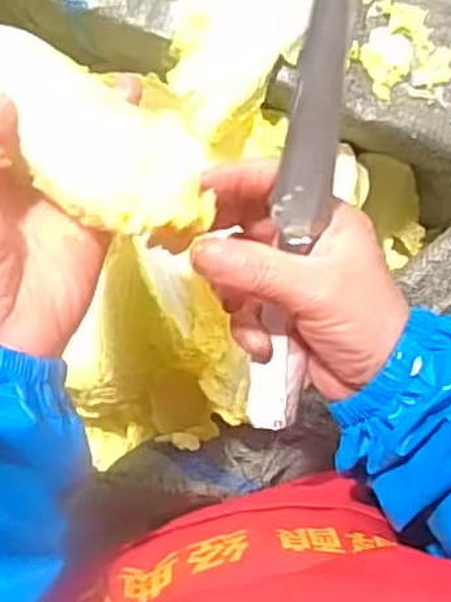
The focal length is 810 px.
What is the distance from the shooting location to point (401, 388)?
1.127 ft

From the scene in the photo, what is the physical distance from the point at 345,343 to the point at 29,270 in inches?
5.44

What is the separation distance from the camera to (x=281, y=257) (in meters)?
0.343

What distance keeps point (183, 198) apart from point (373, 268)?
8.8cm

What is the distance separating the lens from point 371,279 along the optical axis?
35.6cm

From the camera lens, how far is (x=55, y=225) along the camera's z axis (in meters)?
0.372

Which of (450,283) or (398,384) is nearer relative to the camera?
(398,384)

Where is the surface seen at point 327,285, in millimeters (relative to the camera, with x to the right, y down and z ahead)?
(43, -6, 342)

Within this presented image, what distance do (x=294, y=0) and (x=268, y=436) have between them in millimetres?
296

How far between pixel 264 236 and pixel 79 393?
8.73 inches

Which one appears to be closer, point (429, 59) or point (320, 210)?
point (320, 210)

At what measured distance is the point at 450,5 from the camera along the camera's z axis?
0.560 m

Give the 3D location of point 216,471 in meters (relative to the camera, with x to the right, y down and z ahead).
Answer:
(-0.006, 0.118, 0.556)

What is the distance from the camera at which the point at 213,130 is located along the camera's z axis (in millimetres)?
542

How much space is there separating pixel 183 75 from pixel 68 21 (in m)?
0.083

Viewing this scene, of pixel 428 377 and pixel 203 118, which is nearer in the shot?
pixel 428 377

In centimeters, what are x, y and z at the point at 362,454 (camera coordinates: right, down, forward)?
(6.4, 7.1, 36.9)

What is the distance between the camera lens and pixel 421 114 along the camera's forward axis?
0.549m

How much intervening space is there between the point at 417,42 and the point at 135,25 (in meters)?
0.187

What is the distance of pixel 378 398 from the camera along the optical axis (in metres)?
0.352

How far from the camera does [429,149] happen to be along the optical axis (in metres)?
0.550
